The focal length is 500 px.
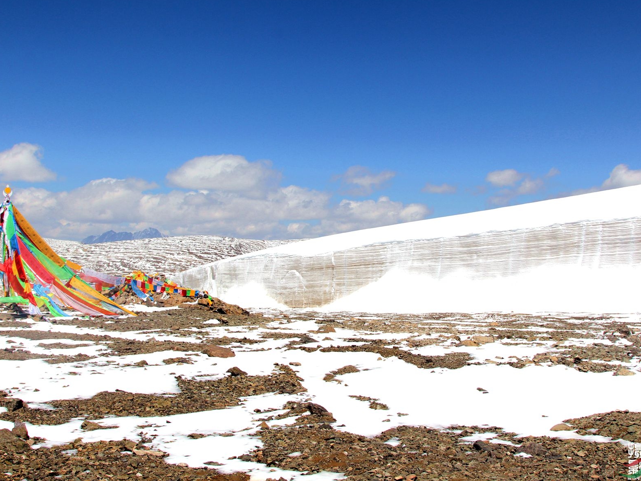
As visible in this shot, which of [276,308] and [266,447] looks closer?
[266,447]

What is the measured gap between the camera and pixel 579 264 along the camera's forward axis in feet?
60.1

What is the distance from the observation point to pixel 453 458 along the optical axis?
3.45 m

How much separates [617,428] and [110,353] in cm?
680

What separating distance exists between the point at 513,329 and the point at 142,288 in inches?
496

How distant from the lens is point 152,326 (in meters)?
11.7

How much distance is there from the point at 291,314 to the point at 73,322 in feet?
24.9

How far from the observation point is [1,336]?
9127 millimetres

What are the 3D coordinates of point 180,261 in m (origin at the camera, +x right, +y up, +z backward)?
(-12.20, -1.87, -42.75)

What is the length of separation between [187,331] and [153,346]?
2.52 meters

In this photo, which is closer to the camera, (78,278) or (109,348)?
(109,348)

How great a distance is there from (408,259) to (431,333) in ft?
39.5

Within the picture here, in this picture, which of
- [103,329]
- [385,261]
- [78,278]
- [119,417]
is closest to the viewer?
[119,417]

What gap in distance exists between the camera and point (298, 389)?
559cm

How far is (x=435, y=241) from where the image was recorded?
21659mm

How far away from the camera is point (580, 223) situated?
1868 centimetres

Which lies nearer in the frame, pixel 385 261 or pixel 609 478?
pixel 609 478

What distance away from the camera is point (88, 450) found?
3.50 metres

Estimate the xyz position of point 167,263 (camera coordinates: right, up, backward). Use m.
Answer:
(-13.01, -1.97, -41.80)

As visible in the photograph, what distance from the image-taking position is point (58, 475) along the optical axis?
3036mm

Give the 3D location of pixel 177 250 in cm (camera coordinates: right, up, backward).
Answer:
(-1376, -97, -4725)

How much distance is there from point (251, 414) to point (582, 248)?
17199mm

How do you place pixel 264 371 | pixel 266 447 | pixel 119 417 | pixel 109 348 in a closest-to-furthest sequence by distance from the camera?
pixel 266 447 → pixel 119 417 → pixel 264 371 → pixel 109 348
